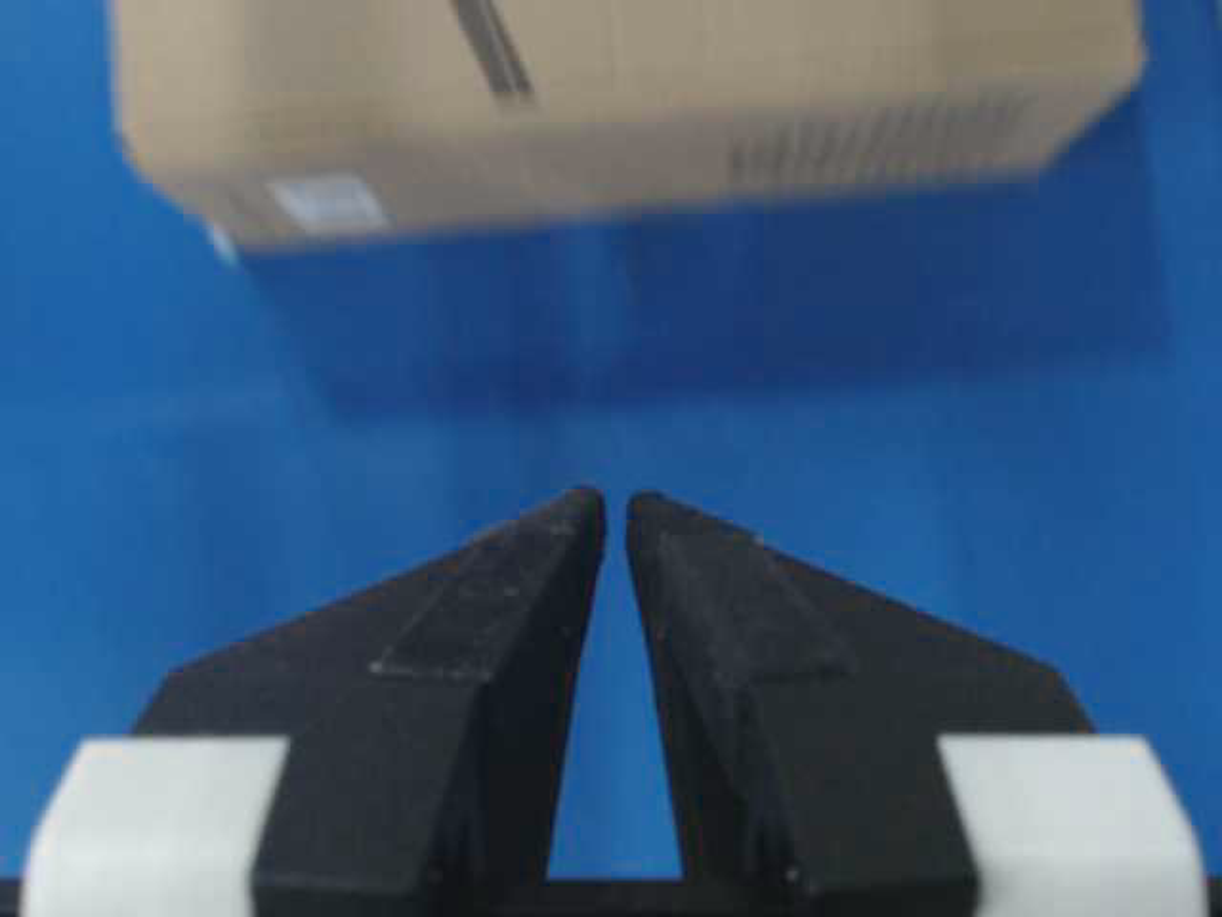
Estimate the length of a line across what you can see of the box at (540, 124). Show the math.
Physical size ~ 20.6 cm
Edge pixels: (121, 124), (1089, 124)
Size in pixels = 1089 - 121 = 968 px
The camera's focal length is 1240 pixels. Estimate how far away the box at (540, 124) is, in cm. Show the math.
Distance = focal length * physical size / size in pixels = 1240 * 20.6 / 968 = 26.4 cm
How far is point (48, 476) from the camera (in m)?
0.309
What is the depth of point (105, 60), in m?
0.316
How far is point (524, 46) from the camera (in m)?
0.248
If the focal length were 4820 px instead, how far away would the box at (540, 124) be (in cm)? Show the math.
Distance = focal length * physical size / size in pixels = 4820 * 20.6 / 968 = 102.6 cm
